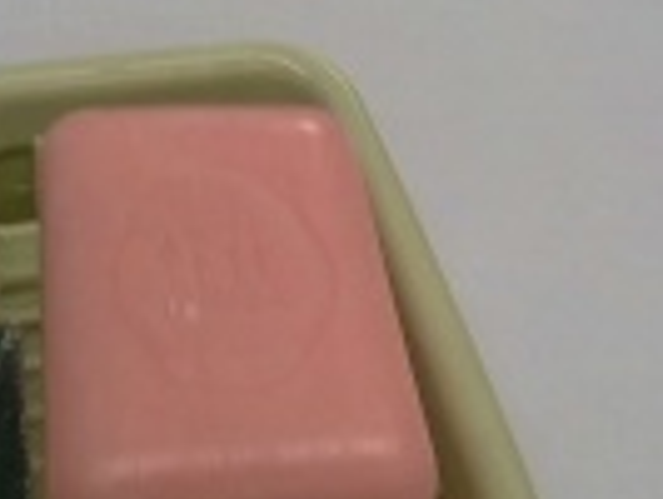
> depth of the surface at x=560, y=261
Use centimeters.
23.1cm.
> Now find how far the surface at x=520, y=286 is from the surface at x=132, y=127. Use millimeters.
90mm.
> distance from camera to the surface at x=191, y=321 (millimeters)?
156mm.
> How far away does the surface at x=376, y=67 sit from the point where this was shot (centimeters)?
26.3cm.
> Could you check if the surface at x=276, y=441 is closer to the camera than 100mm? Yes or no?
No.
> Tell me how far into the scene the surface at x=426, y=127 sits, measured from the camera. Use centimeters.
25.2cm.
